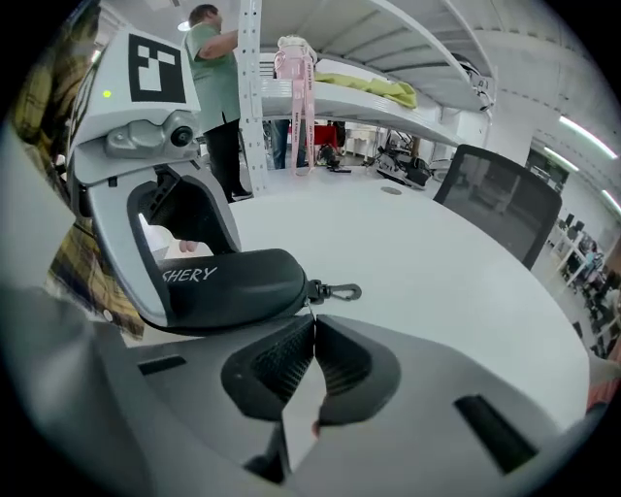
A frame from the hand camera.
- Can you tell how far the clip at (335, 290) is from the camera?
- From where the picture was taken, the clip at (335, 290) is about 15.4cm away.
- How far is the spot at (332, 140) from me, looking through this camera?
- Seen from the camera, the spot at (332, 140) lies at a depth of 297.9cm.
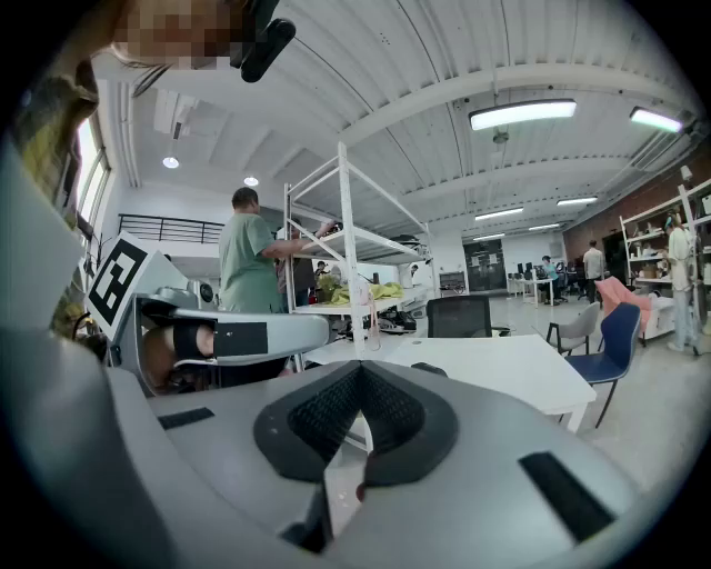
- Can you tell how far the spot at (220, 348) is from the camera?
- From where the picture was taken, the spot at (220, 348) is about 7.7cm away.
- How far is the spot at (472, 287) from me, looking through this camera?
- Seen from the camera, the spot at (472, 287) lies at a depth of 502.9cm.
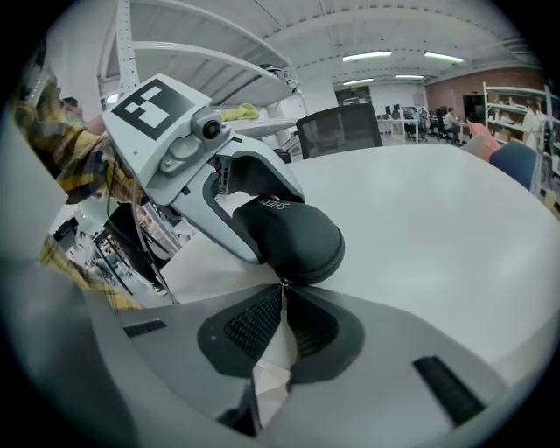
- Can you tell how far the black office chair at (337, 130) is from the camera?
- From where the picture was taken, the black office chair at (337, 130) is about 67.9cm away.
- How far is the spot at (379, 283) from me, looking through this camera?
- Seen from the camera, the spot at (379, 283) lies at a depth of 9.5cm.
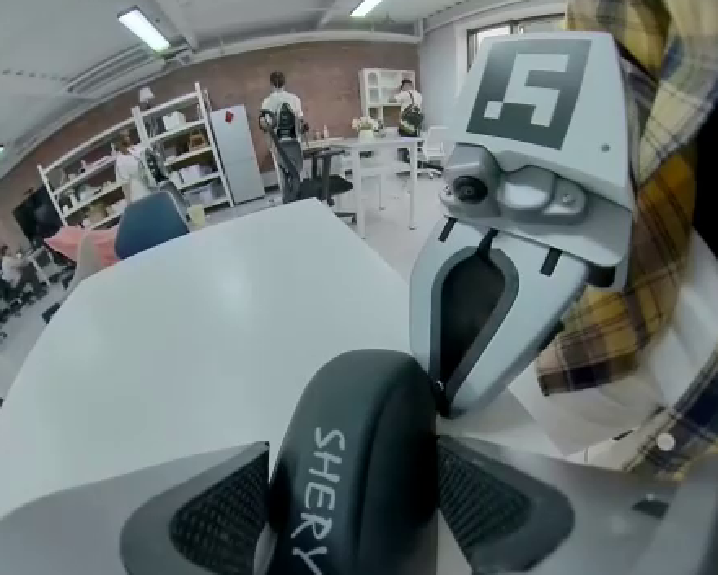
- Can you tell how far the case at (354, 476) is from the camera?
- From where the picture was taken, the case at (354, 476) is about 7.7cm away.
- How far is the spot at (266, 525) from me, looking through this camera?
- Seen from the camera, the spot at (266, 525) lies at a depth of 7.7cm.
